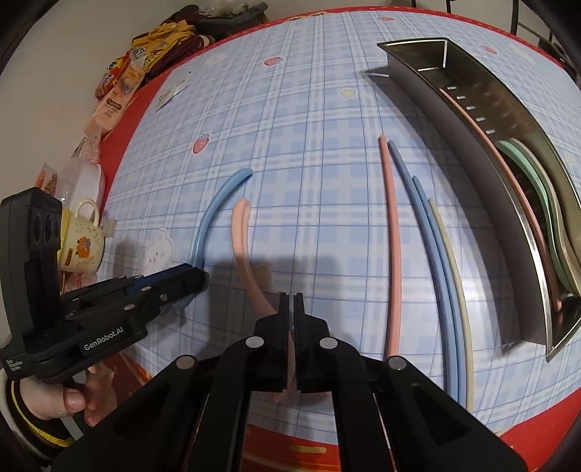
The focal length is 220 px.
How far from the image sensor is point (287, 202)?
0.562 feet

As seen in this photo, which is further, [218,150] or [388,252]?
[218,150]

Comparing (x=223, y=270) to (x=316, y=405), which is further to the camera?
(x=223, y=270)

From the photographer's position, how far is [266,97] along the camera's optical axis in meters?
0.216

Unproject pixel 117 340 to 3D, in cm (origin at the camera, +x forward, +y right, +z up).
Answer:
(8.1, -8.9, -5.1)

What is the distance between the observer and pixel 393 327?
0.122m

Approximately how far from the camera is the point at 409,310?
0.402 feet

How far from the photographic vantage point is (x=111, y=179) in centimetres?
32.5

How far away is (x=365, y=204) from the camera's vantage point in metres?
0.150

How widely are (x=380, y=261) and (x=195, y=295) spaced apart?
152 mm

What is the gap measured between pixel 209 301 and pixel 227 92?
26.7 centimetres

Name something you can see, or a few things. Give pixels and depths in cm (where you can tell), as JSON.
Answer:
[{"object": "pink spoon", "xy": [241, 232], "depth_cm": 17.8}, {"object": "metal tray", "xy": [519, 225]}, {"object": "blue spoon", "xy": [214, 210], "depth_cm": 19.1}, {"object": "yellow mug", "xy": [82, 243]}]

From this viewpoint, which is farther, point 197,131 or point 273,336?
point 197,131

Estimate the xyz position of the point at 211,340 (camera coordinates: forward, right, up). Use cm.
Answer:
(16.5, -6.5, -8.2)

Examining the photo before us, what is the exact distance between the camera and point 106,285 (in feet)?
0.451

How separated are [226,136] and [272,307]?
0.605ft

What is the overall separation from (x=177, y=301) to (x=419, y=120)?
0.831 ft

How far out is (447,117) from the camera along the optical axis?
0.379 ft
